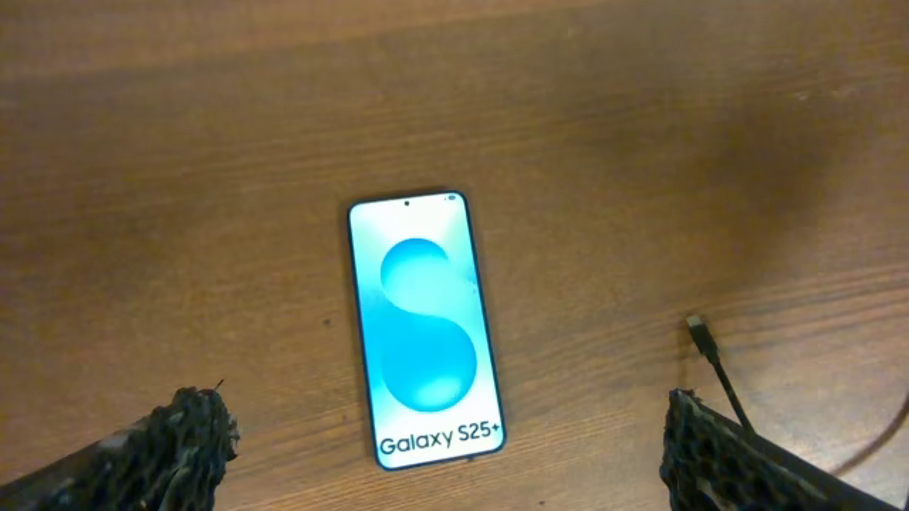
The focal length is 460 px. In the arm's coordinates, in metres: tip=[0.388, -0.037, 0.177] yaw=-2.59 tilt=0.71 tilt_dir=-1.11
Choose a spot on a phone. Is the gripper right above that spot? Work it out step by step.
Phone: pixel (423, 328)
Going straight down, the gripper lands at: (429, 390)
Offset right in the image ≈ -0.004 m
Offset up in the image ≈ 0.036 m
Image right, in the arm's axes = (cos(yaw), sin(yaw)) = (cos(-2.59), sin(-2.59)) = (-0.852, -0.524)
Image up, in the arm's axes = (-sin(yaw), cos(yaw)) = (0.524, -0.852)
Move = offset right × image right + offset up × image up = -0.004 × (-0.852, -0.524) + 0.036 × (0.524, -0.852) = (0.022, -0.029) m
Goal = tip + move = (0.388, -0.037) + (0.022, -0.029) = (0.410, -0.066) m
Distance to move = √(0.022² + (-0.029)²) = 0.036 m
Lined up (within 0.02 m)? 0.036 ≥ 0.02, so no
